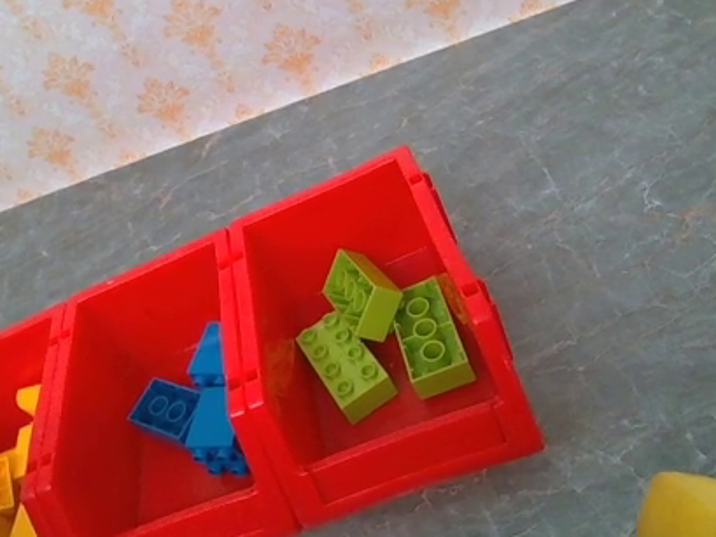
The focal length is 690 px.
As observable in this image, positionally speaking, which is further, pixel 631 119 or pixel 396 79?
pixel 396 79

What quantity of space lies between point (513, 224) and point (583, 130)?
9.1 centimetres

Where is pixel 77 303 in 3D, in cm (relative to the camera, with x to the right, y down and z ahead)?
(-17.9, 2.3, 42.4)

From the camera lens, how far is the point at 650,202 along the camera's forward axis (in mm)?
415

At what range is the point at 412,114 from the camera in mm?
558

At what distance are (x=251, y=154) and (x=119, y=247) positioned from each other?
0.144 metres

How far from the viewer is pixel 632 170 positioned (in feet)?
1.431

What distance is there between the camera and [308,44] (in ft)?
2.056

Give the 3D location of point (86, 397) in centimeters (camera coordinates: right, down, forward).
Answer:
(-16.1, 7.7, 39.4)

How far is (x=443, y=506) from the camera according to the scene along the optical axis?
0.343 metres

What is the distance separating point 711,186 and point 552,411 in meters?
0.167

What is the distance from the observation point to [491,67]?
1.833 feet

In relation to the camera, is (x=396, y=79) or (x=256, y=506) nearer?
(x=256, y=506)

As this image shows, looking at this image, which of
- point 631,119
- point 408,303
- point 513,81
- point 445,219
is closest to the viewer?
point 445,219

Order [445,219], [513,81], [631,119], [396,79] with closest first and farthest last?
[445,219] → [631,119] → [513,81] → [396,79]

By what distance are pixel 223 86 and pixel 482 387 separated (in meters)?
0.420

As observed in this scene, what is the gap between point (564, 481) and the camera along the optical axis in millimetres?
330

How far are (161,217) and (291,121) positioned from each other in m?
0.147

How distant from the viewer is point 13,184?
73.3cm

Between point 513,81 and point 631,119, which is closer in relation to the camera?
point 631,119

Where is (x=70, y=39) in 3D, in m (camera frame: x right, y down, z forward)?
(-0.270, -0.216, 0.615)

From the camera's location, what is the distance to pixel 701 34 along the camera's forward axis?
19.40 inches

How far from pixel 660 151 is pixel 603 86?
82 millimetres
